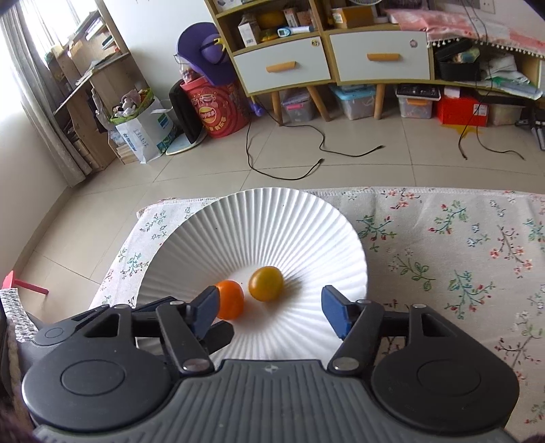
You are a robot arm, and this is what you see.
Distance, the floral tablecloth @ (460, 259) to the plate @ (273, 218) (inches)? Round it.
About 7 in.

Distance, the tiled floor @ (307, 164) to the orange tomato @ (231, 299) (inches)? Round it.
About 29 in.

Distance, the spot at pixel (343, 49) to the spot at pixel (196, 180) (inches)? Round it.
About 31 in.

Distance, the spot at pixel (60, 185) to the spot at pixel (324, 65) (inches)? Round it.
About 85 in.

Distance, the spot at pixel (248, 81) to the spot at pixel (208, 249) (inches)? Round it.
About 35 in.

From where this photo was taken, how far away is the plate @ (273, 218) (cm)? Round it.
Looks like 24 cm.

